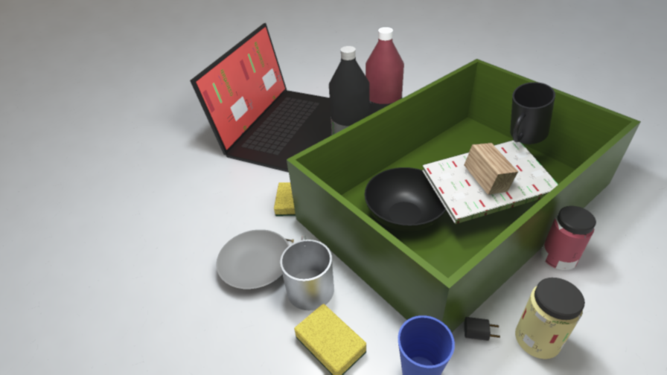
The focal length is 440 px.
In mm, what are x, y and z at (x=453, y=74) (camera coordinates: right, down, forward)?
(294, -278, 1068)

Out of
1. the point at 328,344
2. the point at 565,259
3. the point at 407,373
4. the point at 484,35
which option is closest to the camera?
the point at 407,373

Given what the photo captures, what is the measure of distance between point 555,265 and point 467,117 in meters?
0.527

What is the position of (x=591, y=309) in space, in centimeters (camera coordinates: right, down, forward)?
(45.5, 21.5, 76.9)

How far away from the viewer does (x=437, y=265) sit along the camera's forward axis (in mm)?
851

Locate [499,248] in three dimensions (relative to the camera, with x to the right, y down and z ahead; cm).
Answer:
(25.8, 9.4, 67.9)

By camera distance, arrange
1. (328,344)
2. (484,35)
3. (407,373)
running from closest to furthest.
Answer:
(407,373)
(328,344)
(484,35)

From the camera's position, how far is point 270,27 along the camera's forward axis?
69.73 inches

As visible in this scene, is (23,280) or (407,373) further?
(23,280)

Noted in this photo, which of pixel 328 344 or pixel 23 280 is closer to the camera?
pixel 328 344

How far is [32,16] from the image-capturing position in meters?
2.004

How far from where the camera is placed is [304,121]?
1.229 metres

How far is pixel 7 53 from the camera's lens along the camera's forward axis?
171.0 cm

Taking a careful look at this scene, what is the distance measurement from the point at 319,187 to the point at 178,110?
2.424 feet

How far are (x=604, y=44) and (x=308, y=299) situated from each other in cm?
141.0

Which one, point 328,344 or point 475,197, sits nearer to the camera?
point 328,344

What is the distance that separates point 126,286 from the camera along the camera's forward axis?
2.809 ft

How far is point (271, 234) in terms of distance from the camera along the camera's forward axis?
909 millimetres

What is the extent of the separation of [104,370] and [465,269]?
24.18 inches

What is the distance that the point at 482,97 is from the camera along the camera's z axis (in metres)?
1.149

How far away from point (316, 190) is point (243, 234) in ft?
0.683

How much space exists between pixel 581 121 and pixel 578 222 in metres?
0.318

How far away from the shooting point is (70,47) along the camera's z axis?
172.7 centimetres
